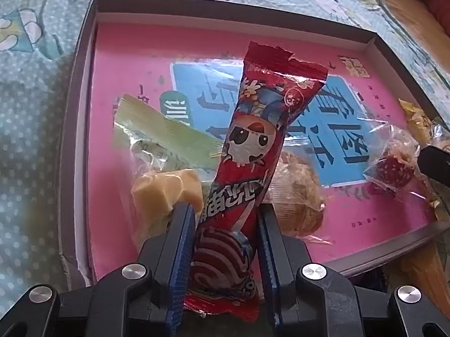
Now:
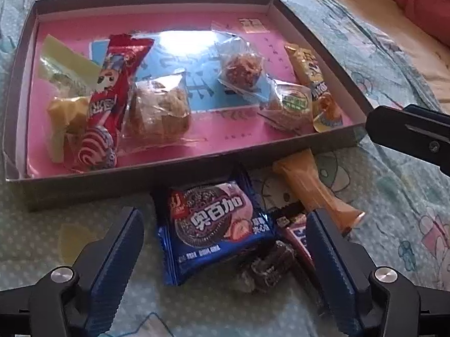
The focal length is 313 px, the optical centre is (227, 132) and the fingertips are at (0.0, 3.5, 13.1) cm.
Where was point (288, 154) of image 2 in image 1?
[416, 250]
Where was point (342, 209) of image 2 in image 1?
out of view
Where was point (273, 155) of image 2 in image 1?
[407, 252]
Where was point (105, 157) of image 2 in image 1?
[239, 284]
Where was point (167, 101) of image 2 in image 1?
[301, 184]
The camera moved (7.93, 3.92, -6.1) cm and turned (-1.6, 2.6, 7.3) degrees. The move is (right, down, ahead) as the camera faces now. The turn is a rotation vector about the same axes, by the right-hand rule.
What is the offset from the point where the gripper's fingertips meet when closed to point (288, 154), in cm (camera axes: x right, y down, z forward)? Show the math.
Match in image 1: (416, 250)
Lens distortion: too large to triangulate
Estimated depth ≈ 23.9 cm
Right of the camera = (x - centre x) * depth / focal length = (288 - 227) * 23.9 / 313 = 4.7 cm
Down from the camera = (y - centre y) * depth / focal length = (154 - 132) * 23.9 / 313 = 1.7 cm
Offset = (right, down, depth) - fingertips = (4.7, 1.7, 23.9) - (0.0, 3.5, 13.1) = (4.7, -1.8, 10.8) cm
Between the fingers? no
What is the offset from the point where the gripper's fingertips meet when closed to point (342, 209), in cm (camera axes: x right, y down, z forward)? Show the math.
Match in image 1: out of view, so can't triangulate
Estimated depth ≈ 21.1 cm
Right of the camera ≈ 8.3 cm
Down from the camera ≈ 5.6 cm
Offset = (right, down, depth) - fingertips = (8.3, 5.6, 21.1) - (0.0, 3.5, 13.1) = (8.3, 2.1, 8.0) cm
Between the fingers? no
